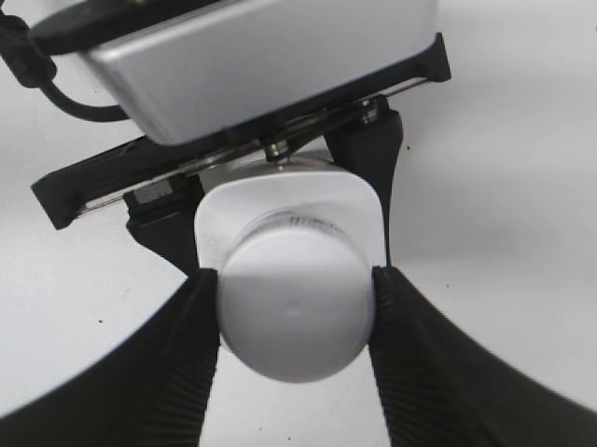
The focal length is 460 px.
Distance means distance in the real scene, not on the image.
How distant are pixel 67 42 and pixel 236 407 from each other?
219 mm

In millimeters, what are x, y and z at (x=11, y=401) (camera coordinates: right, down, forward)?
(-159, 108, 252)

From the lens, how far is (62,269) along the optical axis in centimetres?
23.9

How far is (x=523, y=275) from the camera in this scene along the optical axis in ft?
0.782

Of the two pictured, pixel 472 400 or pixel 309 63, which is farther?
pixel 309 63

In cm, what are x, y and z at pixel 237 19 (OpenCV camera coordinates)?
(-1.1, -3.3, 8.0)

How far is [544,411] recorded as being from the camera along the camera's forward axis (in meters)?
0.062

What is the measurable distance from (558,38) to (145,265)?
23.4 centimetres

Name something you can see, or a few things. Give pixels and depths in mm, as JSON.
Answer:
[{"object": "cap", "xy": [291, 312], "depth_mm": 109}]

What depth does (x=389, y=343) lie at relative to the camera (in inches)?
3.93

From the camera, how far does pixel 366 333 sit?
0.355 feet

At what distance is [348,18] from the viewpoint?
0.278ft

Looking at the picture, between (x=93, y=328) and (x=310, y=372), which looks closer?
(x=310, y=372)

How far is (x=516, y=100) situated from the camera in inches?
8.92

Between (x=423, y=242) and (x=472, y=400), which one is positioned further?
(x=423, y=242)

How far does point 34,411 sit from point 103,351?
202 millimetres

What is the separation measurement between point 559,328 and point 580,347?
0.051 ft

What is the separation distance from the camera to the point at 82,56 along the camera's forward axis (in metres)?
0.083
